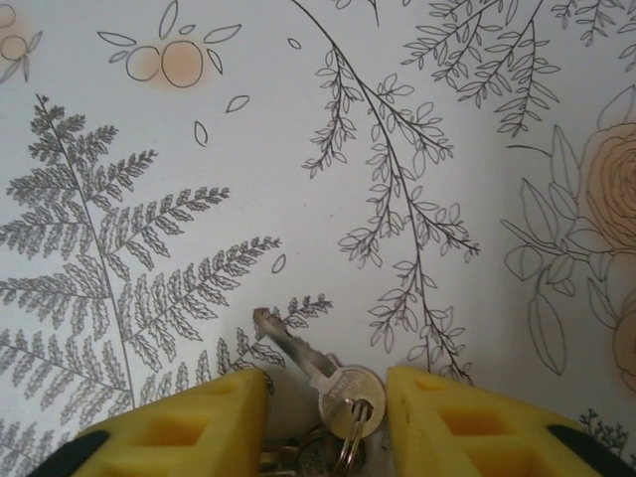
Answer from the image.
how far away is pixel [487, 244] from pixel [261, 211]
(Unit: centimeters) It's about 5.8 cm.
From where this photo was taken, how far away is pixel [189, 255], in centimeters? That's 9.7 cm.
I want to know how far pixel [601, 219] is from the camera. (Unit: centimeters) 10.1 cm, roughly.
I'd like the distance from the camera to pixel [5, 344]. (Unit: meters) 0.093 m.
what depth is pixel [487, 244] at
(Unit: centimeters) Approximately 10.0 cm.
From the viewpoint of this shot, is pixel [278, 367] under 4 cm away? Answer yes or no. No
